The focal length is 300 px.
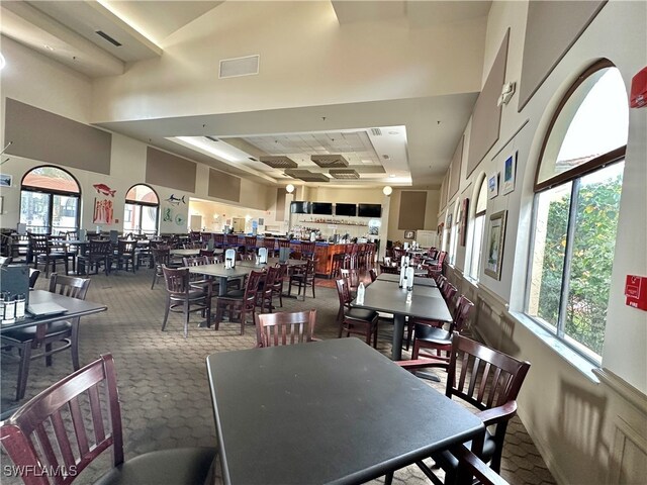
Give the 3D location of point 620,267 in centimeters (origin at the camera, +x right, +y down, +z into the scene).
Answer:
(146, 12, 145)

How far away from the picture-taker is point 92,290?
19.4 feet

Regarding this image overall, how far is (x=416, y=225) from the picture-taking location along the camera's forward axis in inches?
654

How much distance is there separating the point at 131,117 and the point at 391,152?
8187 millimetres

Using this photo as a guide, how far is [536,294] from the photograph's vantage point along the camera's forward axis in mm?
2838

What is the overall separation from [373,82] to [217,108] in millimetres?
3796

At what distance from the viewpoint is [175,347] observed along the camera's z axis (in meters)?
3.51

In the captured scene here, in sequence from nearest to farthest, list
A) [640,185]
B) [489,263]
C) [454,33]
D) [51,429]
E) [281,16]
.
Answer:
1. [640,185]
2. [51,429]
3. [489,263]
4. [454,33]
5. [281,16]

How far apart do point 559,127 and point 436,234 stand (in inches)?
523

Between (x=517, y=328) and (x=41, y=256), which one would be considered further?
(x=41, y=256)

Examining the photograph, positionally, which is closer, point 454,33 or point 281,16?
point 454,33

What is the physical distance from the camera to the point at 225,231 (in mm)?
10883

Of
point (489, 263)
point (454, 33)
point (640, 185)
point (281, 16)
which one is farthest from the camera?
point (281, 16)

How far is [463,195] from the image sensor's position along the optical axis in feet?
22.3

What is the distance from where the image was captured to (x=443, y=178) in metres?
13.2

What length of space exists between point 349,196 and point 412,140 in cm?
973

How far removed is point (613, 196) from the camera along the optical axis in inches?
71.4

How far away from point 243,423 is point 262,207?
18419 millimetres

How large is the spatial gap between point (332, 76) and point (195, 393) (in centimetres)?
623

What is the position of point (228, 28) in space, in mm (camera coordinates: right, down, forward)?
(-2331, -5273, 7277)

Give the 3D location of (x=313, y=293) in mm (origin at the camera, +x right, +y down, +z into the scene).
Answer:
(-213, 1133, 6551)

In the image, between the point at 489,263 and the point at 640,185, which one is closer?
the point at 640,185

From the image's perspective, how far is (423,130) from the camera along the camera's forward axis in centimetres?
747
